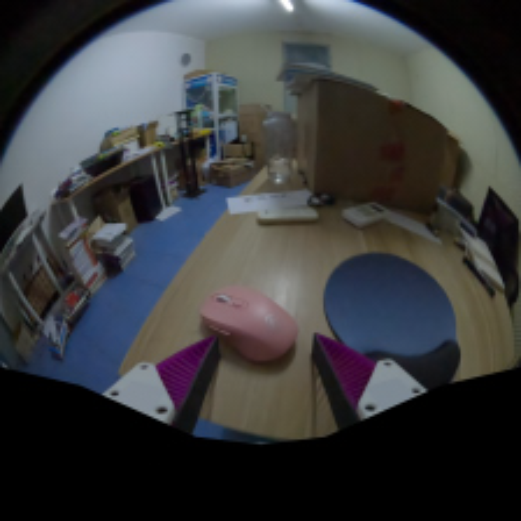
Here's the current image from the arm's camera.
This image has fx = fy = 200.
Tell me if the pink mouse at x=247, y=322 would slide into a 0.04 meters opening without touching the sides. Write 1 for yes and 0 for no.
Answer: 0
